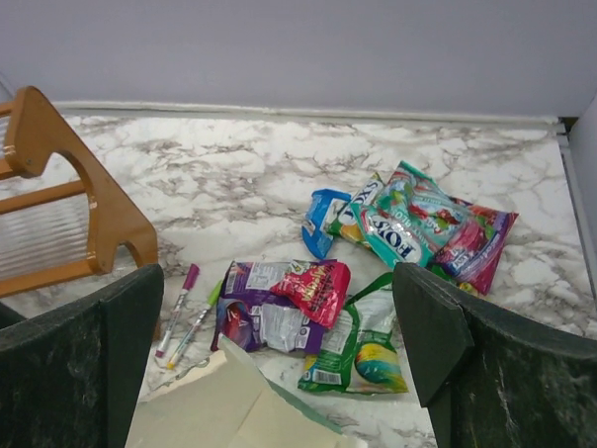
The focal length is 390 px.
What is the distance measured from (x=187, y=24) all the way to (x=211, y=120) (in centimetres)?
17.8

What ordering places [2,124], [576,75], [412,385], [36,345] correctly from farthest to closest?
1. [576,75]
2. [412,385]
3. [2,124]
4. [36,345]

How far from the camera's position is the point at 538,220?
0.579 m

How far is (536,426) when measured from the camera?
67mm

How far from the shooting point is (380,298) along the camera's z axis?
495 millimetres

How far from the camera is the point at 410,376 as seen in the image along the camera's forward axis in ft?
1.611

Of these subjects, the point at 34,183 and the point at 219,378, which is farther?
the point at 34,183

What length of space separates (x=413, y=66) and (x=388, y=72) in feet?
0.136

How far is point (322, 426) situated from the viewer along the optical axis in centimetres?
24.2

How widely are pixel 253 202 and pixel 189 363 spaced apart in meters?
0.268

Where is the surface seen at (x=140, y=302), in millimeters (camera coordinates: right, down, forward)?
(-51, 25, 125)

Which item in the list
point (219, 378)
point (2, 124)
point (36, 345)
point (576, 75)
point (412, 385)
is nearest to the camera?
point (36, 345)

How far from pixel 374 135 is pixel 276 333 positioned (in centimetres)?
39.1

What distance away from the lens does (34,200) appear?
0.507 m

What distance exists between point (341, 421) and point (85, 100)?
81.0 cm

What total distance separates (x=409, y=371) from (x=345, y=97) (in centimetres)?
48.5

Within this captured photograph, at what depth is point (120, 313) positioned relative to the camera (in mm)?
110

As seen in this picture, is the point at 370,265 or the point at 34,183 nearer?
the point at 370,265

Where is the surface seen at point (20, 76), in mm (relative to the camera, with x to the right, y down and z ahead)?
(-594, -314, 813)

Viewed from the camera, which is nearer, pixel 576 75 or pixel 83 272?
pixel 83 272

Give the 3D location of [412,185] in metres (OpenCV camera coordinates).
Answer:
(0.158, -0.054, 0.540)

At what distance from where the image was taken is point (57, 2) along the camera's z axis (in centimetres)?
64.7

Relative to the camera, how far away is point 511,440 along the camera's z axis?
7.5cm
